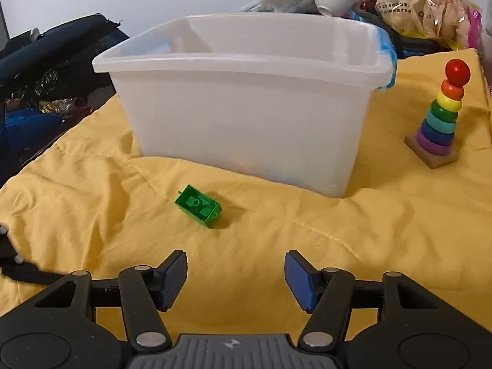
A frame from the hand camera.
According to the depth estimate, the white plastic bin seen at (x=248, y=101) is 21.3 centimeters from the camera.
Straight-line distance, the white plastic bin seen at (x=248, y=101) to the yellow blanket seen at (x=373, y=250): 15.5 centimeters.
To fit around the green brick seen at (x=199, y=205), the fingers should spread 2.3 centimeters.
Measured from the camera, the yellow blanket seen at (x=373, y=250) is 20.6 centimeters away.
